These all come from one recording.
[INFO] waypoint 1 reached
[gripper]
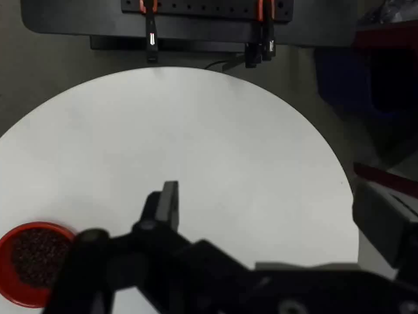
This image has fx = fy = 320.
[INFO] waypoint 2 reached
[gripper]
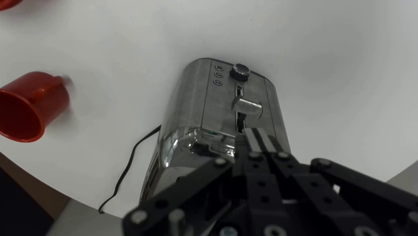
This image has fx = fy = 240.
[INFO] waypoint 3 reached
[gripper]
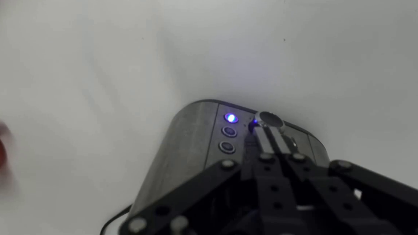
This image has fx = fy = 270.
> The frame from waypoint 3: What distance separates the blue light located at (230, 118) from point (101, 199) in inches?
8.3
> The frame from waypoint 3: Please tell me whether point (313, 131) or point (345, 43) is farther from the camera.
point (313, 131)
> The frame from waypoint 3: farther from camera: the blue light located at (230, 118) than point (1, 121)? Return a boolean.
False
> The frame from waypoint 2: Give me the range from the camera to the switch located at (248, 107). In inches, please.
10.0
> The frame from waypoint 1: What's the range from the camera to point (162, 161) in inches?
26.0
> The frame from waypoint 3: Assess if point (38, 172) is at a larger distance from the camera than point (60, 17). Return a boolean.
True
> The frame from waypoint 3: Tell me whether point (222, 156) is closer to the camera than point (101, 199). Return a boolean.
True
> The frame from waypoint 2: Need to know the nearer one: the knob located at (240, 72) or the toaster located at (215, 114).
toaster
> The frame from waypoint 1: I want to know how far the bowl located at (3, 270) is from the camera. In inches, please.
24.5
